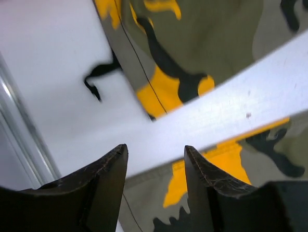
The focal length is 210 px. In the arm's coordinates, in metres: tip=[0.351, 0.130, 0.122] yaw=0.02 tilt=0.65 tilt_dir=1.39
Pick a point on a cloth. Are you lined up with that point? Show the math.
Cloth: at (208, 36)
Spot straight below the gripper: (146, 120)
Gap right in the picture ~ 0.071 m
Gap up in the picture ~ 0.095 m
Picture right, in the arm's axes = (cos(yaw), sin(yaw)) = (cos(0.02), sin(0.02)) = (1.000, 0.020)
Picture up, in the arm's axes = (-sin(yaw), cos(yaw)) = (-0.020, 1.000)
Move = gap right * picture right + gap up * picture up = 0.071 * (1.000, 0.020) + 0.095 * (-0.020, 1.000) = (0.069, 0.096) m
New position = tip + move = (0.351, 0.130) + (0.069, 0.096) = (0.420, 0.226) m
Distance to move = sqrt(0.069**2 + 0.096**2) = 0.118 m
Lined up (within 0.02 m)? 0.118 >= 0.02, so no
